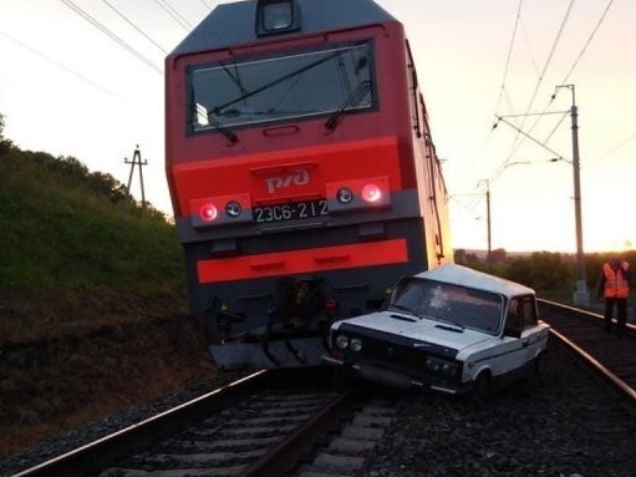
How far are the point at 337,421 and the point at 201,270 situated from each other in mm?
2797

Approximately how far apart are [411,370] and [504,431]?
1.16m

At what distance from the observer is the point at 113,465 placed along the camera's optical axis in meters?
6.44

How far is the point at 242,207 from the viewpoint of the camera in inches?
372

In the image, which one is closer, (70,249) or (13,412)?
(13,412)

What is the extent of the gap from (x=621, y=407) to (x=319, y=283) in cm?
343

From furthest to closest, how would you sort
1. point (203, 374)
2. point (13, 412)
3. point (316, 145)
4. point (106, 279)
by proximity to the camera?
point (106, 279), point (203, 374), point (13, 412), point (316, 145)

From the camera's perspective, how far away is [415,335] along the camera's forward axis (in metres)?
8.21

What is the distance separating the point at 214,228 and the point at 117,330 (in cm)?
741

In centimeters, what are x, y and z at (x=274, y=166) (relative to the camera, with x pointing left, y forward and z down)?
(48, 938, -80)

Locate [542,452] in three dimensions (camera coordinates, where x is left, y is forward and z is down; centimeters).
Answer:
(-174, 646, 166)

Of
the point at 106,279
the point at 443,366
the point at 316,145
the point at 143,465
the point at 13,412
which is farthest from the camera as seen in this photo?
the point at 106,279

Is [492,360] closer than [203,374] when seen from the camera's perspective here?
Yes

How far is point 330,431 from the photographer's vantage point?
7229mm

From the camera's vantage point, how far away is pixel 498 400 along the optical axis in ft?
29.5

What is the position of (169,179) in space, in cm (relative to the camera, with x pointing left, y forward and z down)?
(168, 965, -66)

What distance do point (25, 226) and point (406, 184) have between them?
42.2 feet

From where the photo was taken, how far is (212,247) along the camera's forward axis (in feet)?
31.4

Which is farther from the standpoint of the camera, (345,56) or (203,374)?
(203,374)

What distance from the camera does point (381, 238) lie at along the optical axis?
365 inches

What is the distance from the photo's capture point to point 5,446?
36.3 ft

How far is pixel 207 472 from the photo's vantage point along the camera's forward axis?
598cm

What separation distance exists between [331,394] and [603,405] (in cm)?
299
